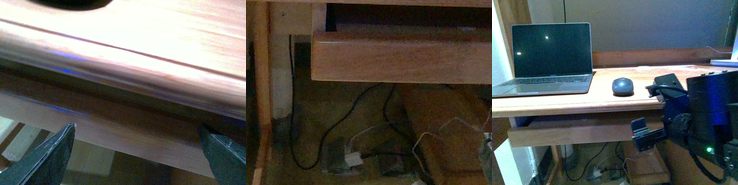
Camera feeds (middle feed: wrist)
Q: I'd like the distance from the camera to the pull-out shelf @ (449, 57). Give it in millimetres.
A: 381 millimetres
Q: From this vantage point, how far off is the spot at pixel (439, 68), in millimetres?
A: 384 millimetres
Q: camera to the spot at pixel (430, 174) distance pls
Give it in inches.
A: 45 inches
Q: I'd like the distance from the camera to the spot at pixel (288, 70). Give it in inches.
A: 39 inches
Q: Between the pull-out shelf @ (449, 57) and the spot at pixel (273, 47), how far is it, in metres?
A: 0.66 metres
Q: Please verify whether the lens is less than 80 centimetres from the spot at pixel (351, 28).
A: yes
